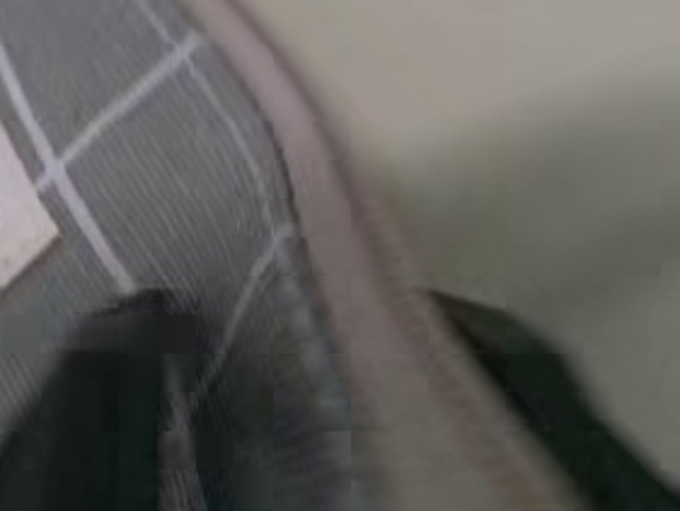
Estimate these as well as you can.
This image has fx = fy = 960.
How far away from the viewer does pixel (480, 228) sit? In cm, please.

about 10.8 centimetres

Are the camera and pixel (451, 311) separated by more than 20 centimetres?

no

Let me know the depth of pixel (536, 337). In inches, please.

about 3.2 inches

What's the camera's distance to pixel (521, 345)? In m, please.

about 0.079 metres

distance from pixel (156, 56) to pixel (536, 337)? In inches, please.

about 2.5 inches

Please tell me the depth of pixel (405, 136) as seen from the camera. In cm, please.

about 11.6 centimetres

